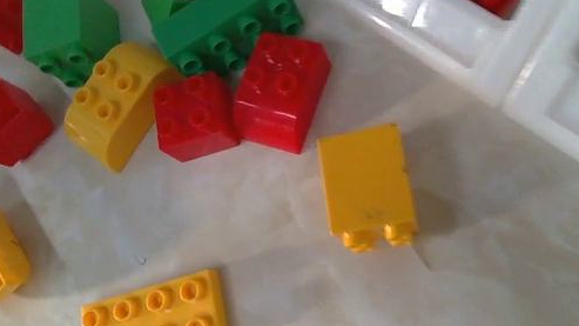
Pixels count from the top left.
Input: If you edit the photo so the green block at (69,21) and the yellow brick at (172,318) trade places, would the yellow brick at (172,318) then be on the left or right of the green block at (69,21)?
Output: left
Input: If someone looked at this image through the back of the sheet, on which side of the yellow brick at (172,318) would they see the yellow lego at (367,186), left or right?
Output: left
Input: If the green block at (69,21) swapped spots with whatever lies at the centre of the frame, would the green block at (69,21) head left or right?
Output: right
Input: Using top-left origin pixel coordinates, which of the green block at (69,21) or the yellow lego at (367,186) has the minimum vertical coordinate?
Output: the green block
